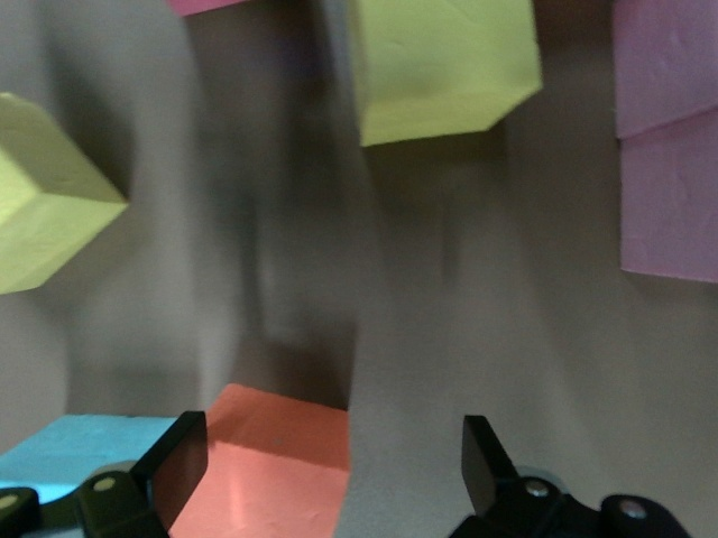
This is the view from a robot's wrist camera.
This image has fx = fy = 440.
If you faced the camera, which of your ears, right or left, would be farther from the yellow block located at (x=58, y=201)?
Answer: Left.
If the arm carries something sideways from the orange block located at (x=275, y=482) to the light blue block located at (x=53, y=460), which direction does it move across the picture, right or left?
Answer: Left.
In a horizontally mirrored copy of this shot, the orange block located at (x=275, y=482) sits on which side of the yellow block located at (x=58, y=201), left or right?
Answer: Left.
